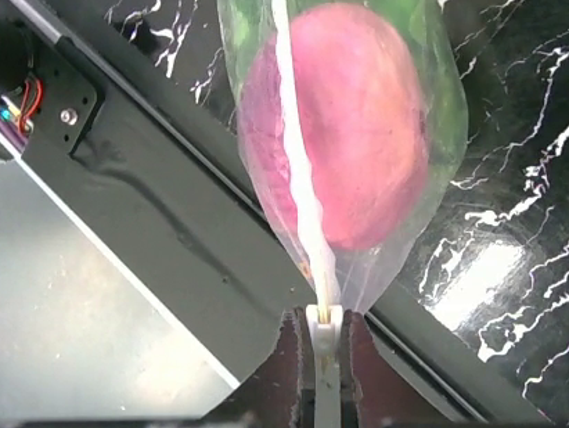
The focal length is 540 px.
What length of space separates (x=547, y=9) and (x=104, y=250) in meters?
0.406

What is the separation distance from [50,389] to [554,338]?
482 mm

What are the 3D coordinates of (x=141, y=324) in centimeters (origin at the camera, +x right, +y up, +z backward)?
(-12.8, -10.1, -49.9)

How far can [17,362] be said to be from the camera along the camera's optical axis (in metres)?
0.581

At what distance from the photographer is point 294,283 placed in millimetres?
425

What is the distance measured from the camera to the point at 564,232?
0.335 meters

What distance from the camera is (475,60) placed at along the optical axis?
351 mm

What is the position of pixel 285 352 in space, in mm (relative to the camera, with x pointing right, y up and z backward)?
(0, -28, -108)

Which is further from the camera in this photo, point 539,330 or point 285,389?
point 539,330

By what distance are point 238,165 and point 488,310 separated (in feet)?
0.724

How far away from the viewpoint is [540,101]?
33.6 centimetres

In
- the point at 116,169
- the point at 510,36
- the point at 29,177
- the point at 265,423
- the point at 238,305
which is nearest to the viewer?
the point at 265,423

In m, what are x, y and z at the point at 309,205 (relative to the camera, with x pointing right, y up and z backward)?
(0.006, 0.002, -0.128)

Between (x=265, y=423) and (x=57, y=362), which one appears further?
(x=57, y=362)

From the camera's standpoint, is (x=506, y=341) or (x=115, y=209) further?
(x=115, y=209)

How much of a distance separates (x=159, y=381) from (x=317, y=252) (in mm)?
415

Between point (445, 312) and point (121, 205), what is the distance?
0.294 metres

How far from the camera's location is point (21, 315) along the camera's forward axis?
0.571 metres

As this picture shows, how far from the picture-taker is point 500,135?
1.143ft

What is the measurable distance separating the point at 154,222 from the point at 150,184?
32mm

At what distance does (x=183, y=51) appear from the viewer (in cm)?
45.3

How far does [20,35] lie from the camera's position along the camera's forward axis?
501mm

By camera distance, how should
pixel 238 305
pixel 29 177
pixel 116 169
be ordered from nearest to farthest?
pixel 238 305, pixel 116 169, pixel 29 177
